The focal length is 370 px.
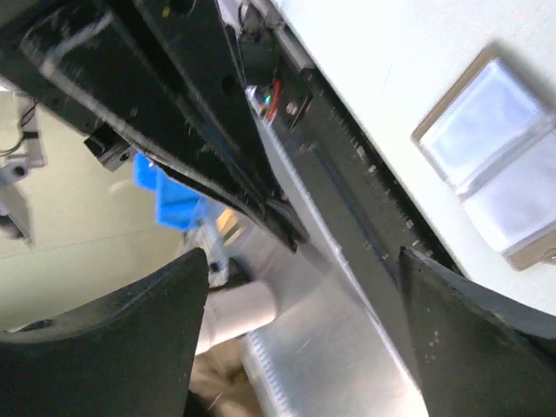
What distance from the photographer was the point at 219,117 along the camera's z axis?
13.2 cm

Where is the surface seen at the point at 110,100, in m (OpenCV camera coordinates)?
(-0.048, -0.031, 0.111)

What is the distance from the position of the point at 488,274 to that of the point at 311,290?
11.29 inches

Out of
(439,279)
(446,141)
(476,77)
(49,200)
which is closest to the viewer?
(439,279)

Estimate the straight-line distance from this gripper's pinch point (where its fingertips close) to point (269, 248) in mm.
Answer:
502

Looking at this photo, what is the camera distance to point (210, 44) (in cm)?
11.8

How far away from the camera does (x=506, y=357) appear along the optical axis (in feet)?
0.218

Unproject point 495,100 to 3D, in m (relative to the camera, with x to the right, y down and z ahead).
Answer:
(0.174, -0.086, 0.285)

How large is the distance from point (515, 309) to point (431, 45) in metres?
0.320

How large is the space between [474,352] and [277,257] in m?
0.555

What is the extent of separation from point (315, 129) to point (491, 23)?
0.241 meters

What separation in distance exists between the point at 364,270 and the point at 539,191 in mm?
227

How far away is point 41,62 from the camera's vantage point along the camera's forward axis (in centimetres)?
9.9

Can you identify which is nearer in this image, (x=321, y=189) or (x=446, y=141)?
(x=446, y=141)

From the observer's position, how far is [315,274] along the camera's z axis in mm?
545

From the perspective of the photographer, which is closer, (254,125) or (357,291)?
(254,125)

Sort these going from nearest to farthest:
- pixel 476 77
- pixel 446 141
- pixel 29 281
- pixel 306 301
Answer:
pixel 476 77 → pixel 446 141 → pixel 306 301 → pixel 29 281

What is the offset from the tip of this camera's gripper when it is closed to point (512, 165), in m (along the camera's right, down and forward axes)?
(0.174, -0.051, 0.130)

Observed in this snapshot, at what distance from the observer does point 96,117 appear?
140 mm

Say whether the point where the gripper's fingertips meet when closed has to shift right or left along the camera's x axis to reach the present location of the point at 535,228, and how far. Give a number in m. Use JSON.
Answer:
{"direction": "right", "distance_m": 0.187}

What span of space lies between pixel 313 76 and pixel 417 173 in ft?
0.654

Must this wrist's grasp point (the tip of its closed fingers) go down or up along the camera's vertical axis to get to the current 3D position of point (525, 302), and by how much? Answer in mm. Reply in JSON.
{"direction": "down", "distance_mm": 62}

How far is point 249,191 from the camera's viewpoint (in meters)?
0.148

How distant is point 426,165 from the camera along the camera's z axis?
359 millimetres

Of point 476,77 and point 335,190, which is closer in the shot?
point 476,77

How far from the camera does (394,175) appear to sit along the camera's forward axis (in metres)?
0.397

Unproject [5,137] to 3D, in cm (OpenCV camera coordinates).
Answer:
(-58.7, -15.3, 84.3)
